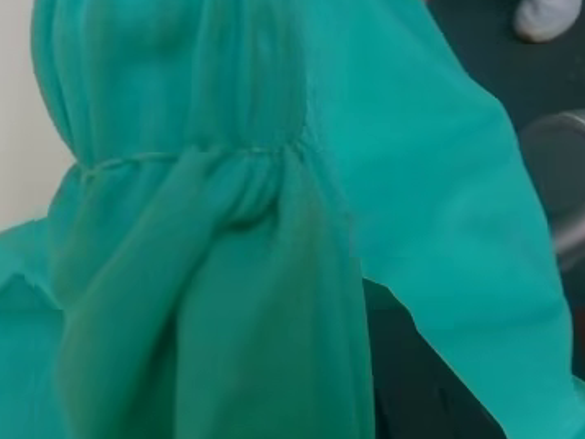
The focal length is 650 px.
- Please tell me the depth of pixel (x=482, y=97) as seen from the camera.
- About 15.3 centimeters.
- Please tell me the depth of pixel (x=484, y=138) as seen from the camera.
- About 14.8 centimeters.
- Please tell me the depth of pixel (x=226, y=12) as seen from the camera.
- About 6.7 centimeters.
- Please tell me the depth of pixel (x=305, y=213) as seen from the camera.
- About 6.4 centimeters.
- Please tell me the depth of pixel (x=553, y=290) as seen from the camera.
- About 13.5 centimeters.
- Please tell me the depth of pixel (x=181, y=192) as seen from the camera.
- About 6.2 centimeters.
